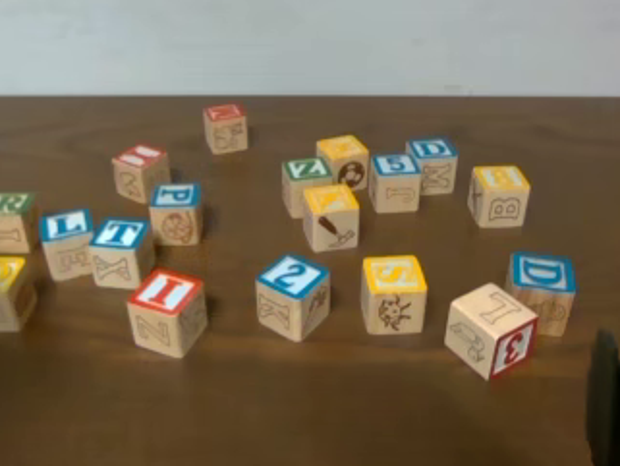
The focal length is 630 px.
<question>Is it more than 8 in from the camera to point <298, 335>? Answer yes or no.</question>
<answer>Yes.</answer>
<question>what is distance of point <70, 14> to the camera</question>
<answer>56.6 cm.</answer>
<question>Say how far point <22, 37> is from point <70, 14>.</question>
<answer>5.8 cm.</answer>
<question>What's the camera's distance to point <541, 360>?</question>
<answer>32.0 cm.</answer>
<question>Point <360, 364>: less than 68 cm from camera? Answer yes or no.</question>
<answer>Yes.</answer>
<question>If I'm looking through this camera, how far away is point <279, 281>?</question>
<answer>32.6 cm.</answer>
